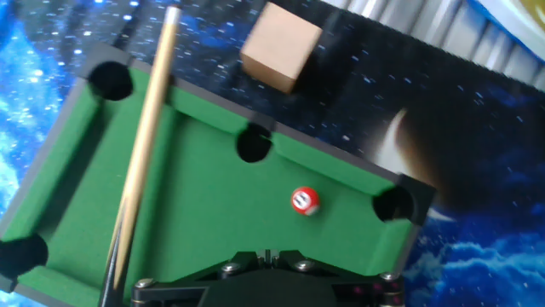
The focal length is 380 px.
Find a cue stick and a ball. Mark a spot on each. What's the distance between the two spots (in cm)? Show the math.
Cue stick: at (139, 165), depth ≈ 33.1 cm
Ball: at (305, 200), depth ≈ 33.9 cm
Gap across the image ≈ 14.7 cm
Depth gap = 33.9 - 33.1 = 0.8 cm
Distance = √(gap across the image² + depth gap²) = √(14.7² + 0.8²) = 14.7 cm
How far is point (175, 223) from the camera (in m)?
0.352
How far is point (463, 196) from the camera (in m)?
0.426
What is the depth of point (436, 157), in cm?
42.9
